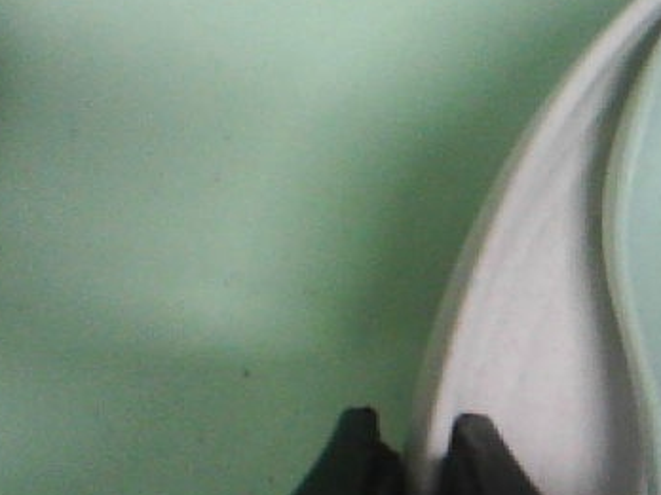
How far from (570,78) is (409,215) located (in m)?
0.042

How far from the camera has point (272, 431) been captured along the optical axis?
0.493 ft

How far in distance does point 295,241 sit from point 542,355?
46 mm

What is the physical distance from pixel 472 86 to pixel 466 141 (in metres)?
0.011

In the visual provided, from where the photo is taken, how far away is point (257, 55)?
0.520 ft

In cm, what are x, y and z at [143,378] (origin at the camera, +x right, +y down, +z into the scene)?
(-2.8, 2.0, 14.2)

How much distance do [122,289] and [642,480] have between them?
0.098 metres

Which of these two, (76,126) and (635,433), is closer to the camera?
(76,126)

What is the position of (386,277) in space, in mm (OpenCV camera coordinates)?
(10, 5, 164)

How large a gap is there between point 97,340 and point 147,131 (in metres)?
0.033

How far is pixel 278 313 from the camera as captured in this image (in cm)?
15.3

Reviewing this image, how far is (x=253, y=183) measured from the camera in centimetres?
15.5

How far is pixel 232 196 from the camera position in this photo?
15.3 centimetres

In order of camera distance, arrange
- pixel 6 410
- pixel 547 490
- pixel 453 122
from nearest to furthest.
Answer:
pixel 6 410
pixel 547 490
pixel 453 122

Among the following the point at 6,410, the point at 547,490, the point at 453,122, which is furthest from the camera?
the point at 453,122

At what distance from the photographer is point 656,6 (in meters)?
0.148

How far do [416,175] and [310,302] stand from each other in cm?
3.2

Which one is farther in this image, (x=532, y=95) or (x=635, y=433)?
(x=532, y=95)

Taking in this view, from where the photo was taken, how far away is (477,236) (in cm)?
12.8

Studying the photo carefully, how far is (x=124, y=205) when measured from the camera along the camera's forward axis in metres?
0.145

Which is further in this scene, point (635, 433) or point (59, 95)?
point (635, 433)

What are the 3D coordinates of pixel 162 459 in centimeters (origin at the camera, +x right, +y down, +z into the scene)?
(-2.5, 3.2, 14.2)

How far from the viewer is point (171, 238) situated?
14.7 centimetres
